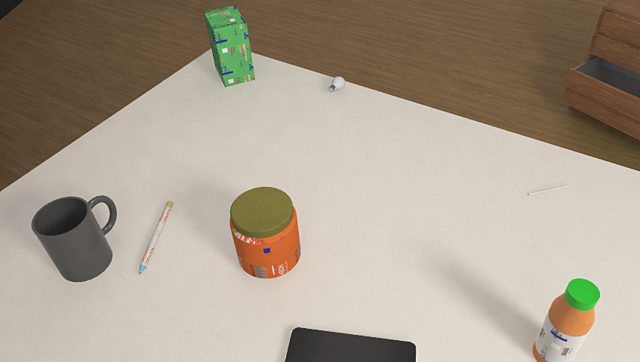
Out of the mug seen at 78,244 and the box seen at 230,45, closest to the camera is the mug.
The depth of the bottle seen at 567,323 is 0.537 meters.
Going straight from the point at 454,94 to the bottle seen at 567,323 covers 2.083 meters.
The distance between the lens and the point at 512,109 is 2.400 meters.
From the viewpoint of this photo, the point at 281,236 is 0.659 meters away.
The bulb seen at 336,84 has a depth from the camera of 1.004 meters.
The camera is separated from the point at 506,78 by 2.587 meters.
